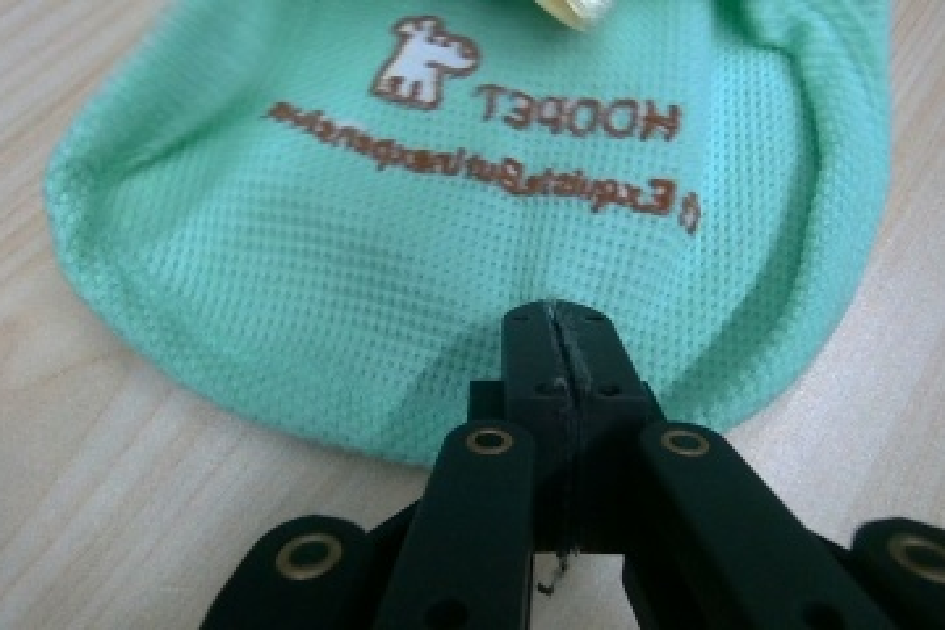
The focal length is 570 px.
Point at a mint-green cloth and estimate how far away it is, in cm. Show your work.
Location: (353, 174)
Edges: (53, 231), (872, 231)
Span in pixels = 872 - 53 = 819 px
Actual span ≈ 15.9 cm
Distance from the camera = focal length · actual span / span in pixels = 570 · 15.9 / 819 = 11.1 cm
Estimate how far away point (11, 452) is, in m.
0.10
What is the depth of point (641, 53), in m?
0.13
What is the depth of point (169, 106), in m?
0.10
